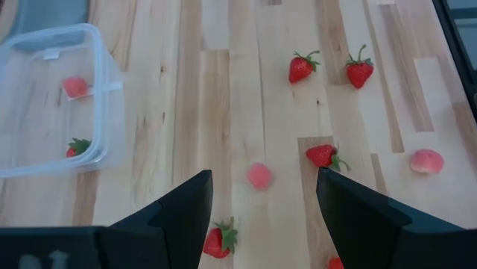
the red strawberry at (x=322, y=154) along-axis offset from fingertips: 0.164 m
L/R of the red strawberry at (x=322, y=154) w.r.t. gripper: right
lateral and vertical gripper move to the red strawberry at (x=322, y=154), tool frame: 0.085 m to the right / 0.061 m down
